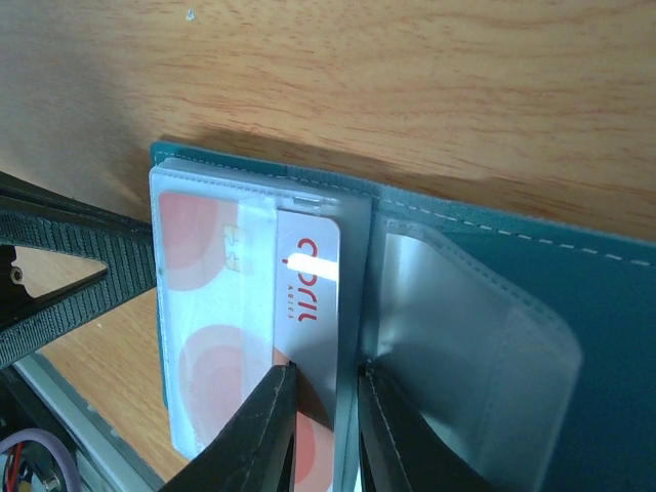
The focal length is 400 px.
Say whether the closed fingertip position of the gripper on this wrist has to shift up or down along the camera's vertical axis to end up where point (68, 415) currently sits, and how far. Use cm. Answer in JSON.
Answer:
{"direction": "down", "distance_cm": 8.1}

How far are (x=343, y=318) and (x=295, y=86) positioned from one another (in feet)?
0.176

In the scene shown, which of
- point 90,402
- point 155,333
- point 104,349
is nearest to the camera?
point 155,333

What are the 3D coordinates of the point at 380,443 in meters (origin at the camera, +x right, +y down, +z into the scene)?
(0.010, 0.034, 0.069)

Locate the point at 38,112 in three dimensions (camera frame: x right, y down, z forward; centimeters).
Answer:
(-13.0, -5.9, 18.1)

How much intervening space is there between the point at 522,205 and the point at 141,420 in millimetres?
198

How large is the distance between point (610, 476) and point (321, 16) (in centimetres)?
10.2

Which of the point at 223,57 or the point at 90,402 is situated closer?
the point at 223,57

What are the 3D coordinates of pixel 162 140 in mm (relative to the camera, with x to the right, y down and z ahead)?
(-52, -33, 128)

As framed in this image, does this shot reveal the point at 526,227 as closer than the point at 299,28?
Yes

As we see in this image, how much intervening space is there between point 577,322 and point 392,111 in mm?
51

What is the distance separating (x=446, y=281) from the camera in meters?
0.076

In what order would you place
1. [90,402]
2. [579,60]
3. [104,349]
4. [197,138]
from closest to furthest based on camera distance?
[579,60], [197,138], [104,349], [90,402]

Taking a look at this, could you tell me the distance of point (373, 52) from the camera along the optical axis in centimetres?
8.0

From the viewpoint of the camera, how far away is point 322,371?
8.7cm

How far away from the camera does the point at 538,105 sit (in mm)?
65

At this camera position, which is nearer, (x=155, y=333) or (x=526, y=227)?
(x=526, y=227)

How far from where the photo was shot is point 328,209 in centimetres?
7.8

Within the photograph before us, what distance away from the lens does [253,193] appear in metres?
0.087

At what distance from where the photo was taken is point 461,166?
0.075m

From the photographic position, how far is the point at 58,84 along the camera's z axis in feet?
0.535

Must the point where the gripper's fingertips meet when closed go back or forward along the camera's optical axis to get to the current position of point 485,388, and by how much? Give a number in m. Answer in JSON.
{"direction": "back", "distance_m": 0.020}

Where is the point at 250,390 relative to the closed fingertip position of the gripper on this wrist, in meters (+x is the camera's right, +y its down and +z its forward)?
(-0.019, 0.003, 0.006)

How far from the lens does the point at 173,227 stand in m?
0.103

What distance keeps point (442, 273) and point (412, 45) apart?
0.043 meters

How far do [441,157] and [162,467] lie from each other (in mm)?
198

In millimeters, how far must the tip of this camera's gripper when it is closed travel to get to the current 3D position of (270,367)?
14
